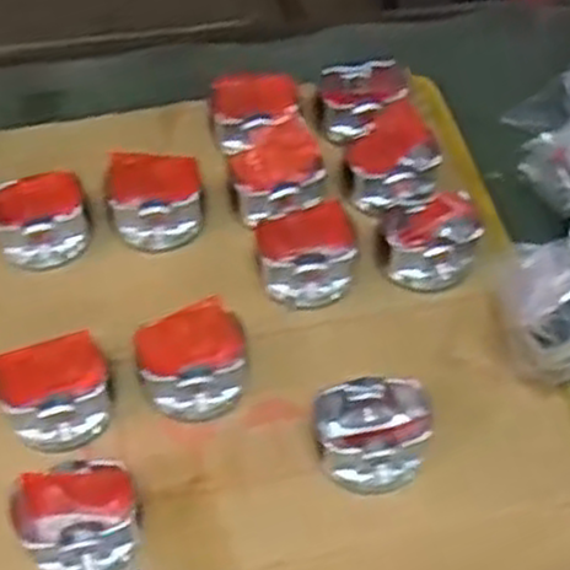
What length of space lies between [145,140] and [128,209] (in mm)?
110

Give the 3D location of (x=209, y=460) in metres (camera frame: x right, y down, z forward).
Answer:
(-0.048, 0.110, 0.581)

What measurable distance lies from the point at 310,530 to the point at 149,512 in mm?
99

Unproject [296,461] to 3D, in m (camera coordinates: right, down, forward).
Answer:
(0.007, 0.110, 0.575)

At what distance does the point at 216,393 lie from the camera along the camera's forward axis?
1.937ft

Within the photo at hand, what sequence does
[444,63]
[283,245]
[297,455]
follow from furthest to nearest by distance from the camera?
[444,63] > [283,245] > [297,455]

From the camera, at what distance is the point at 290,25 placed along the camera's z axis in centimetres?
117.8

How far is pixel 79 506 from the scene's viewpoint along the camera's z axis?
542 millimetres

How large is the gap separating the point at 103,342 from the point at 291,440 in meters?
0.148

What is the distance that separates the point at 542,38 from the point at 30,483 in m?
0.647

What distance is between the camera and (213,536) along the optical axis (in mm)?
553

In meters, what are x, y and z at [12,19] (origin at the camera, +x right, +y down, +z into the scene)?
(-0.647, -0.630, 2.248)

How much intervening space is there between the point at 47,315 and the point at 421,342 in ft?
0.866

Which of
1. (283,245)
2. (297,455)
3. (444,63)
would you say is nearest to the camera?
(297,455)

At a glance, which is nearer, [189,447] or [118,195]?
[189,447]

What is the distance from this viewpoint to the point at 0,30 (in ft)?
7.395

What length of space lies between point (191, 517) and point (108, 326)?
6.11 inches

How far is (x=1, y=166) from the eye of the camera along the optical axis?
2.372 feet

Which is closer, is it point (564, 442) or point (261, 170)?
point (564, 442)

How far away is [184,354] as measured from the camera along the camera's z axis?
597 mm

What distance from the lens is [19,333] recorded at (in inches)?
25.68

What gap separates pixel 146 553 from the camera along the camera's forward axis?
54.7 centimetres

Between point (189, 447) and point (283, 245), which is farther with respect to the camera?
point (283, 245)
